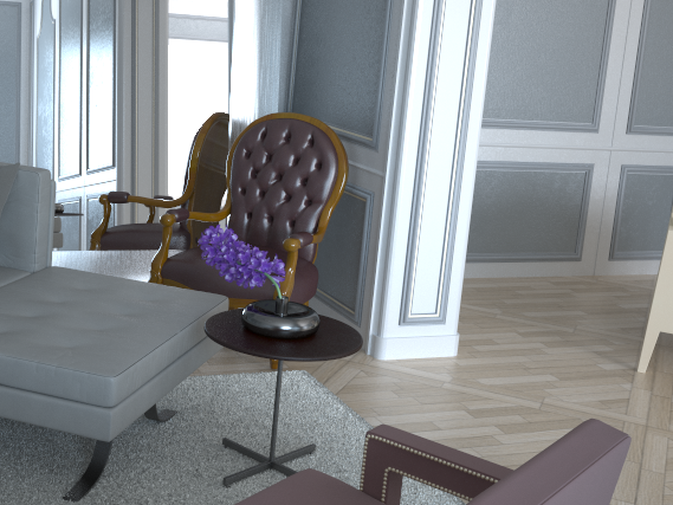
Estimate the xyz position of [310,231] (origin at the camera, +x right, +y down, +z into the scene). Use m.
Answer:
(-0.10, -0.08, 3.90)

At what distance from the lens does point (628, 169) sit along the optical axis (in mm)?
5494

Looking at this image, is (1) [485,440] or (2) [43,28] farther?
(2) [43,28]

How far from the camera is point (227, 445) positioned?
9.60ft

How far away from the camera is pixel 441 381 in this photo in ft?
12.2

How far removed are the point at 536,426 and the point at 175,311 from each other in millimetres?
1237

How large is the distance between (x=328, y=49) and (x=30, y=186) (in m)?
1.53

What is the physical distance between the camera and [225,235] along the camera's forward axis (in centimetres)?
289

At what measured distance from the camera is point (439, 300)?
3.92 meters

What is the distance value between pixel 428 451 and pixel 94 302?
4.29 feet

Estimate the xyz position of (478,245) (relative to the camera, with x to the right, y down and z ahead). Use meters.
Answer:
(0.69, -0.04, 5.21)

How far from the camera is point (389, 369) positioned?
377 cm

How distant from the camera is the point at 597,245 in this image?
5.55 m

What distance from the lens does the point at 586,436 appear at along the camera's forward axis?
1.64 meters

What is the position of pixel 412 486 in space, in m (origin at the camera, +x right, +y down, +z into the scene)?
(0.19, 0.61, 2.84)

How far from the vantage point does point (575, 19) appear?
203 inches

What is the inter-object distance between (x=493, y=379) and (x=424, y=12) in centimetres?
131

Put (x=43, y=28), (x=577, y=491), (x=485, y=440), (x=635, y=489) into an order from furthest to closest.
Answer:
(x=43, y=28) → (x=485, y=440) → (x=635, y=489) → (x=577, y=491)

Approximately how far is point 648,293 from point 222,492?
3.22 meters

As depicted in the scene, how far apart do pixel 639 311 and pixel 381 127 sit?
1.81m

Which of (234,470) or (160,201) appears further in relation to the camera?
(160,201)

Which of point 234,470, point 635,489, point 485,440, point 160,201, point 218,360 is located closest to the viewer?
point 234,470

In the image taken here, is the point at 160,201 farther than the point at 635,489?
Yes
